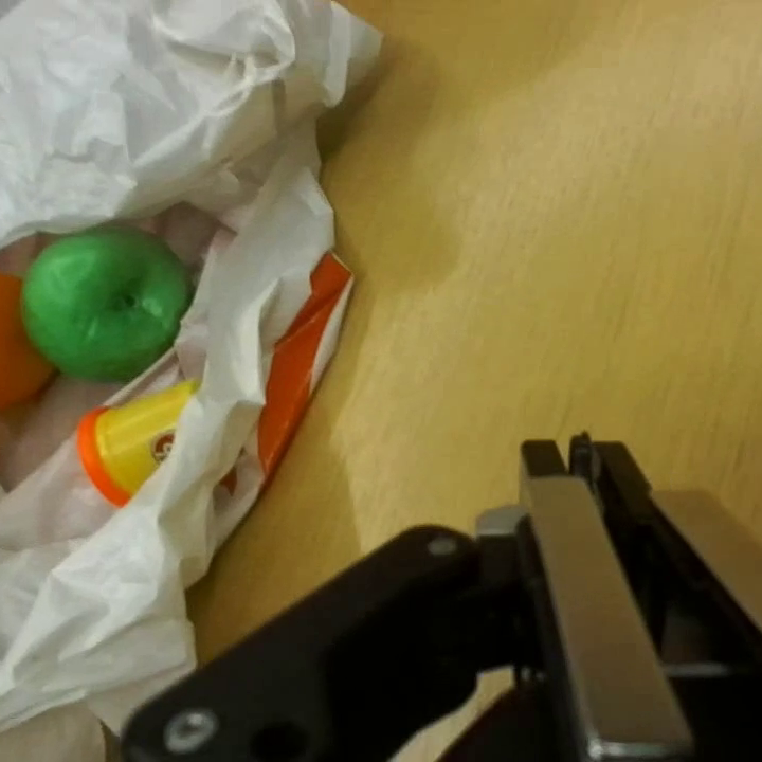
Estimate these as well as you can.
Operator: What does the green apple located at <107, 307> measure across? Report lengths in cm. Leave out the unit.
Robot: 8.1
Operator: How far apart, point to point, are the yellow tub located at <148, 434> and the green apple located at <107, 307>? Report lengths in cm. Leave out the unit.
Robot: 6.9
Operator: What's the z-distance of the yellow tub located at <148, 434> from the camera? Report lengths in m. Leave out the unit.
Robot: 0.349
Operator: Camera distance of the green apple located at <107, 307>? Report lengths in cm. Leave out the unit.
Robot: 37.1
